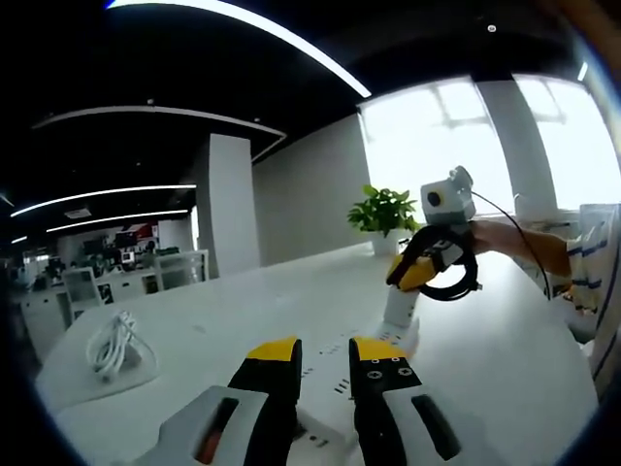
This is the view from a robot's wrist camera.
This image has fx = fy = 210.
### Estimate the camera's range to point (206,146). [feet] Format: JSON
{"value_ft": 8.6}

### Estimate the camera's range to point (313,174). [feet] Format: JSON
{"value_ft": 9.6}

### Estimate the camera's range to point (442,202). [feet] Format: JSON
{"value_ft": 0.8}

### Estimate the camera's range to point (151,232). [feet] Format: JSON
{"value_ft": 12.9}

